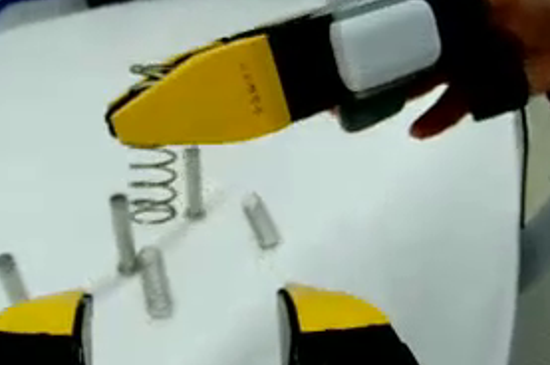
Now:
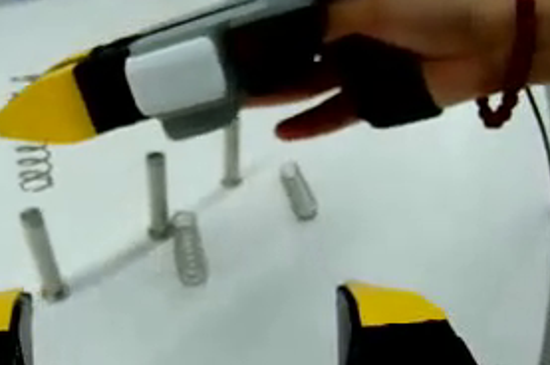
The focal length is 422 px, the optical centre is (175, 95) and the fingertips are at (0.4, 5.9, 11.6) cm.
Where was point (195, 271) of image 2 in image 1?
[164, 304]
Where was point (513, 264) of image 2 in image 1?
[480, 281]
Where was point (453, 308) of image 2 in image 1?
[396, 314]
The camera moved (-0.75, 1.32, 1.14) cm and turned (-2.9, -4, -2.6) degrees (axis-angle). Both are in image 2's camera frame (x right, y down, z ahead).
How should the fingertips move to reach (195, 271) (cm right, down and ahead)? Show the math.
In image 1: (164, 304)
Lens distortion: too large to triangulate
Depth ≈ 22.4 cm
Right of the camera ≈ 1.1 cm
Down from the camera ≈ 10.0 cm
Offset = (right, down, depth) - fingertips = (1.1, 10.0, 22.4) - (0.4, 5.9, 11.6) = (0.7, 4.1, 10.8) cm
Between the fingers? no
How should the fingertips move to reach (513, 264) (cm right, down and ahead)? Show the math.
In image 1: (480, 281)
Lens distortion: too large to triangulate
Depth ≈ 19.0 cm
Right of the camera ≈ 21.8 cm
Down from the camera ≈ 10.9 cm
Offset = (right, down, depth) - fingertips = (21.8, 10.9, 19.0) - (0.4, 5.9, 11.6) = (21.4, 5.0, 7.4) cm
Between the fingers? no
